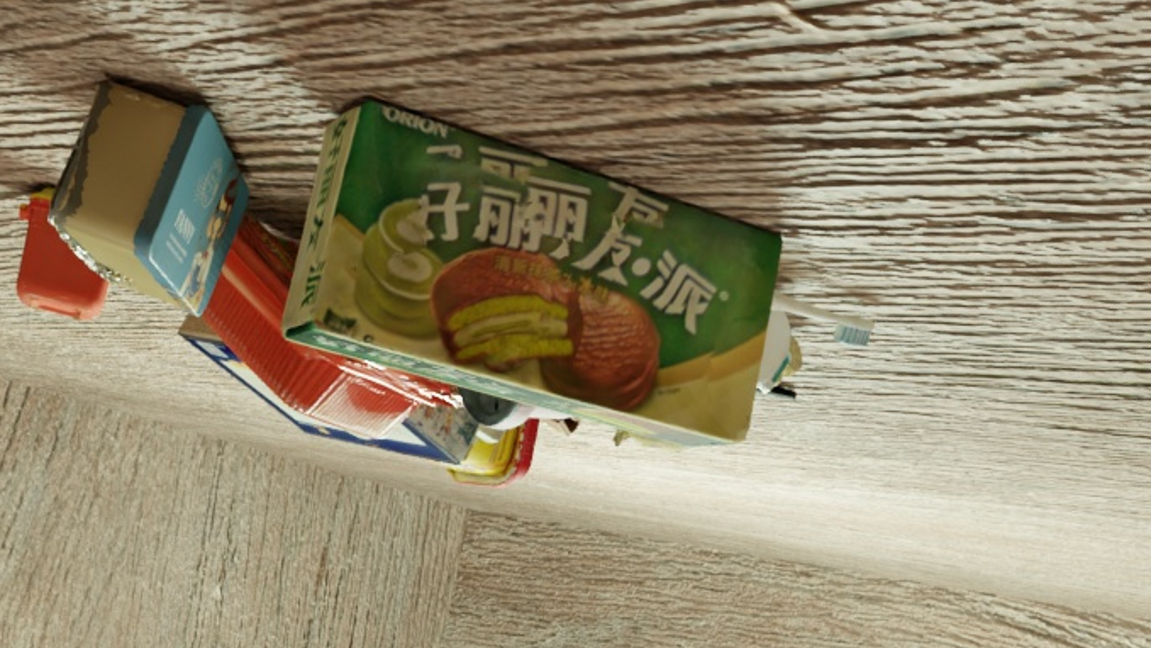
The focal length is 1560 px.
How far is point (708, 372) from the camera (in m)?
1.032
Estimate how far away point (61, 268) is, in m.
1.082
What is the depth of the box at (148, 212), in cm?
84.6
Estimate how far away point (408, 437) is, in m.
1.222
